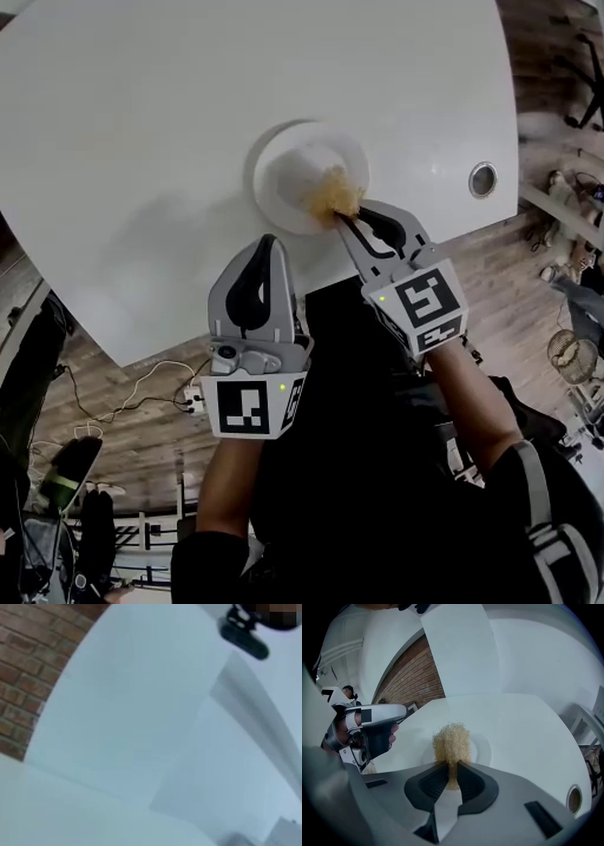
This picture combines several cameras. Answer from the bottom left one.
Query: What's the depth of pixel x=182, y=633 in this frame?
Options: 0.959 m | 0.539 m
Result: 0.539 m
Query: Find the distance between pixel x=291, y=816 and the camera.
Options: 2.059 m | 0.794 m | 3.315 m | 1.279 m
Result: 1.279 m
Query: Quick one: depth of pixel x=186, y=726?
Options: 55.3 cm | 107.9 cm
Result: 55.3 cm
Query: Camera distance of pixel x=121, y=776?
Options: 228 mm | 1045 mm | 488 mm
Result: 488 mm
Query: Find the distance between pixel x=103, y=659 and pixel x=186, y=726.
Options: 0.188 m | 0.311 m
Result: 0.311 m
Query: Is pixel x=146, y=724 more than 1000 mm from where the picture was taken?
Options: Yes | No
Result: No
